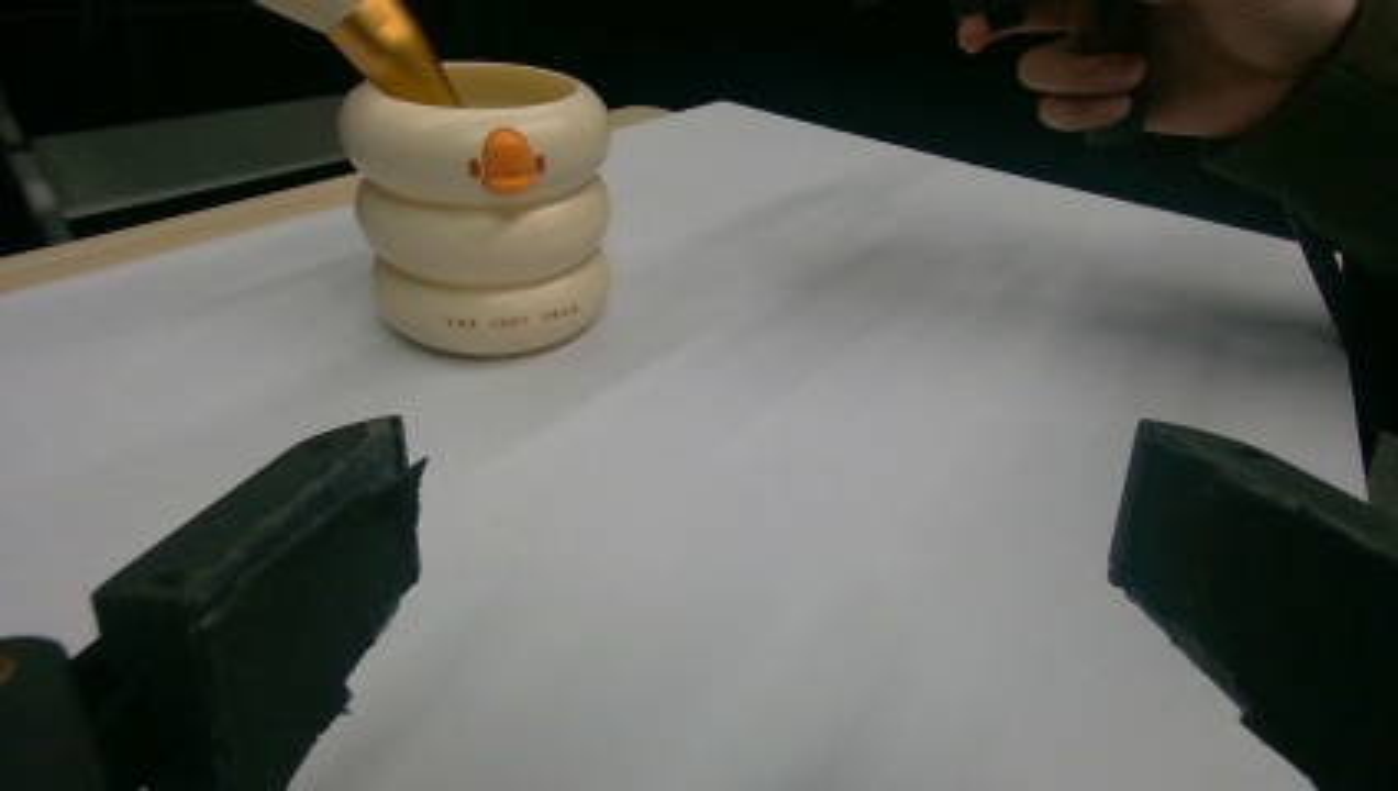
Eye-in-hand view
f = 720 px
Edge to edge, the cup spans 10 centimetres.
The camera sees the cup at a depth of 26 centimetres.
The distance of the makeup brush @ (400, 47) from the cup @ (483, 202) is about 7 centimetres.
